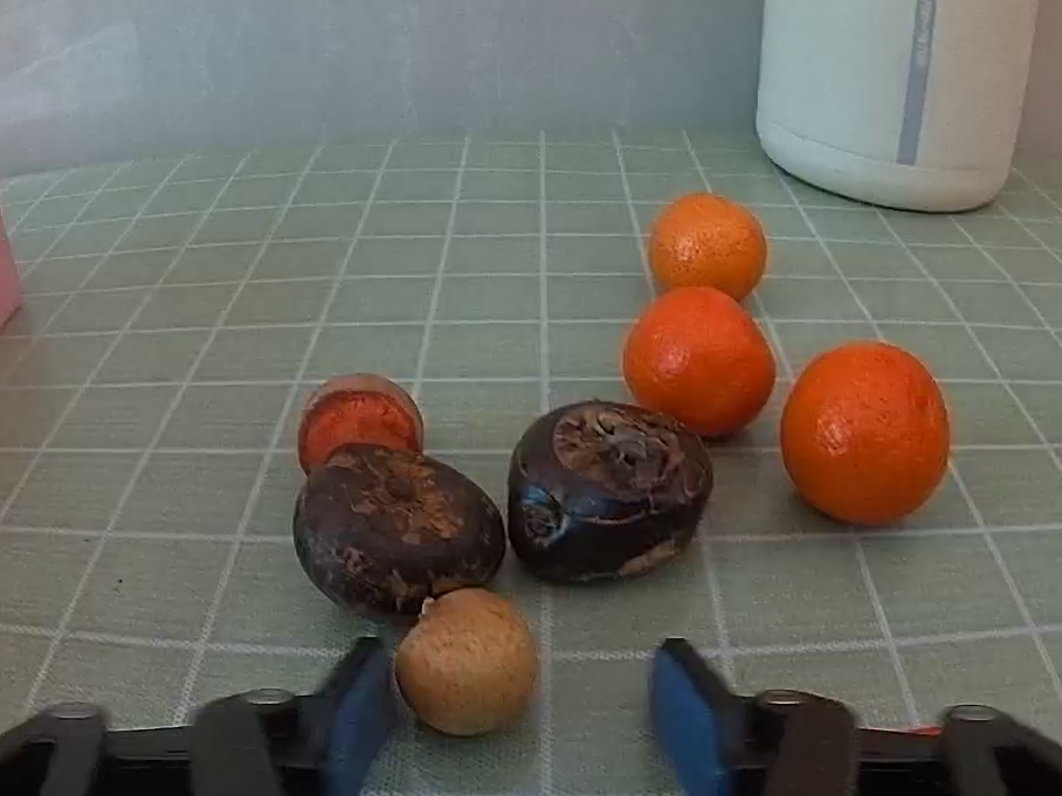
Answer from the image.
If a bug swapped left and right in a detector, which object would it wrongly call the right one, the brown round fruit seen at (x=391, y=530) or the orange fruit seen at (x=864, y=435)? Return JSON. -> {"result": "the brown round fruit"}
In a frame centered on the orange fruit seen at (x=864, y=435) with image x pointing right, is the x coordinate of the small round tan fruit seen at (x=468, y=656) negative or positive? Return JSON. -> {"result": "negative"}
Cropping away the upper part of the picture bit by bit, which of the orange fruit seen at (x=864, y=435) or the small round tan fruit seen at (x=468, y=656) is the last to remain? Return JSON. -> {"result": "the small round tan fruit"}
